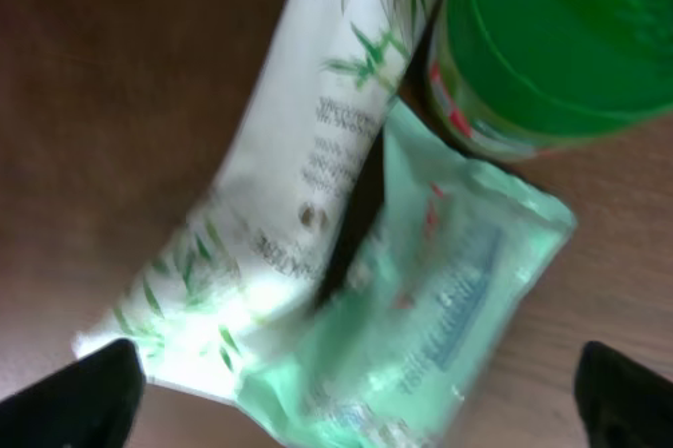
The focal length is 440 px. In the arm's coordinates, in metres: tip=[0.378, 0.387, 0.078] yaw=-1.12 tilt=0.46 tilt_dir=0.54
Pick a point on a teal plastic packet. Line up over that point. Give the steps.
Teal plastic packet: at (367, 388)
Spot straight below the gripper: (358, 324)
Offset right in the image ≈ 0.003 m
Offset up in the image ≈ -0.018 m
Image right, in the arm's axes = (cos(yaw), sin(yaw)) = (cos(-1.12), sin(-1.12)) = (0.436, -0.900)
Image up, in the arm's axes = (-sin(yaw), cos(yaw)) = (0.900, 0.436)
Move = offset right × image right + offset up × image up = 0.003 × (0.436, -0.900) + (-0.018) × (0.900, 0.436) = (-0.015, -0.011) m
Goal = tip + move = (0.378, 0.387) + (-0.015, -0.011) = (0.363, 0.376) m
Length of the move = √((-0.015)² + (-0.011)²) = 0.019 m
Already lined up (within 0.02 m)? 0.019 < 0.02, so yes
